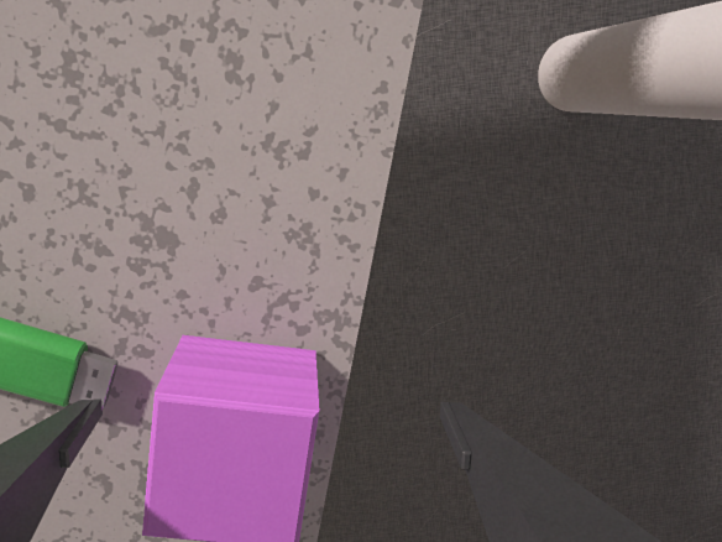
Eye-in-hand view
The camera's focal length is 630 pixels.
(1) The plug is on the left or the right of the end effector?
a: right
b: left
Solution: b: left
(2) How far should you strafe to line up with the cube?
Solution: 0.008 metres left
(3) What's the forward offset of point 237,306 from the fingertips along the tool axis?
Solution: 0.013 metres
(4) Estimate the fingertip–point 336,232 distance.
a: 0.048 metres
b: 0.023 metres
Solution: a: 0.048 metres
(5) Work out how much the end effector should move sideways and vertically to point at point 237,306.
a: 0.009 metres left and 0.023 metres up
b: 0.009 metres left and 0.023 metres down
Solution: a: 0.009 metres left and 0.023 metres up
